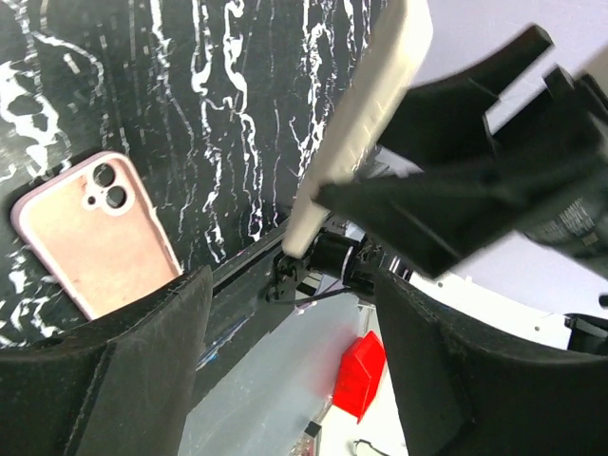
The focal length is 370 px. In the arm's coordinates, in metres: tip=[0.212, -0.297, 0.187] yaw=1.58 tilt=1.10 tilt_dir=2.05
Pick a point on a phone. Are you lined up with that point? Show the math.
Phone: at (89, 223)
Where the gripper would land, going straight down: (60, 200)
Error right in the picture ≈ 0.014 m
Error up in the picture ≈ -0.021 m
Picture right, in the arm's axes = (cos(yaw), sin(yaw)) = (cos(1.58), sin(1.58)) = (-0.009, 1.000)
Picture up, in the arm's axes = (-sin(yaw), cos(yaw)) = (-1.000, -0.009)
Move = error right * picture right + error up * picture up = 0.014 * (-0.009, 1.000) + (-0.021) * (-1.000, -0.009) = (0.021, 0.014) m
Goal = tip + move = (0.212, -0.297) + (0.021, 0.014) = (0.233, -0.283) m
Distance to move = sqrt(0.021^2 + 0.014^2) = 0.025 m
Lined up (within 0.02 m)? 0.025 >= 0.02, so no
